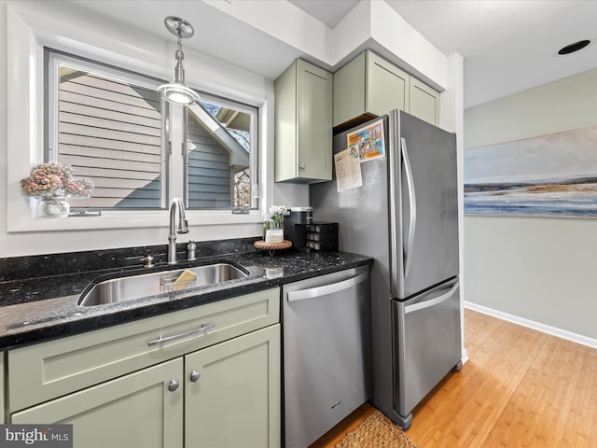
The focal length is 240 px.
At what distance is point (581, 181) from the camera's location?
2.16m

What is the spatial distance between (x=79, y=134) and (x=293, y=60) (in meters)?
1.38

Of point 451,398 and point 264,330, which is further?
point 451,398

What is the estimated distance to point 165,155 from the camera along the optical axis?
5.11ft

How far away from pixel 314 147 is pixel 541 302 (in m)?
2.82

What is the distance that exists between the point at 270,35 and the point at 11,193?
5.06 feet

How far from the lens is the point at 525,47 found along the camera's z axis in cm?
185

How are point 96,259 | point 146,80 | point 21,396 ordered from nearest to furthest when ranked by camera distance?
1. point 21,396
2. point 96,259
3. point 146,80

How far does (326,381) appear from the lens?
125 cm

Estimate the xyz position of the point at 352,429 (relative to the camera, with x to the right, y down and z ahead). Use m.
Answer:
(0.31, 1.18, 1.36)

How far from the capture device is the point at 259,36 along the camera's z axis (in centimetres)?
142

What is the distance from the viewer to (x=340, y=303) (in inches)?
51.6

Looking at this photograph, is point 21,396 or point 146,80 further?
point 146,80

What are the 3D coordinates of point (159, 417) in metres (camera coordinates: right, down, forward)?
(-0.49, 0.68, 0.83)

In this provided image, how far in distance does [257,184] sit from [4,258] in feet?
4.58

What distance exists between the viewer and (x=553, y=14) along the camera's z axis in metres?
1.54

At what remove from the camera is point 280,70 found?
69.1 inches

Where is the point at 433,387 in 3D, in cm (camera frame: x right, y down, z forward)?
(91, 111, 161)

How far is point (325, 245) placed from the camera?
5.48 ft

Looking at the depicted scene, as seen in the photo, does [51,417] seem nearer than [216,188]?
Yes

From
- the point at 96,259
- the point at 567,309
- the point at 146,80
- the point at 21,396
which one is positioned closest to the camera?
the point at 21,396

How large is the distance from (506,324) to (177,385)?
3.23 metres

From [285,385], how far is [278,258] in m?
0.70
